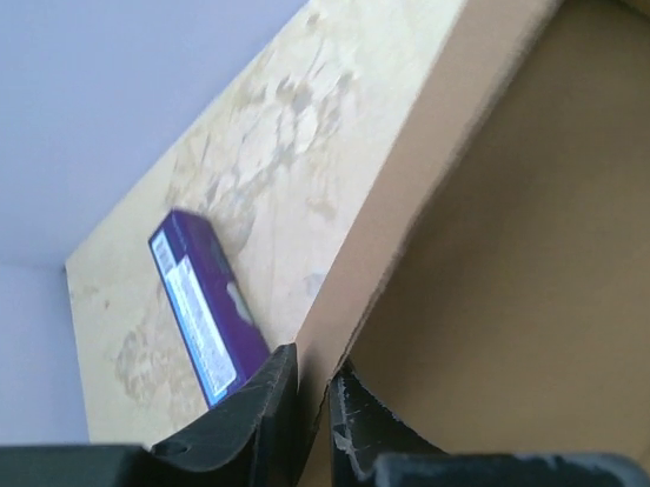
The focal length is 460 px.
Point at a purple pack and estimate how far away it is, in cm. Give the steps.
Position in the image: (225, 342)
Endpoints: (175, 315), (238, 290)
Apparent size = sqrt((238 - 175)**2 + (315 - 290)**2) = 68 px
Actual size ~ 5.7 cm
Depth = focal length * actual size / apparent size = 460 * 5.7 / 68 = 38.6 cm
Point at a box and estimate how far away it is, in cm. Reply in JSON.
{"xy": [512, 294], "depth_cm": 17.5}
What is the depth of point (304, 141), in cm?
39.0
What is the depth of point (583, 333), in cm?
19.0
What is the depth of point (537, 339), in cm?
18.5
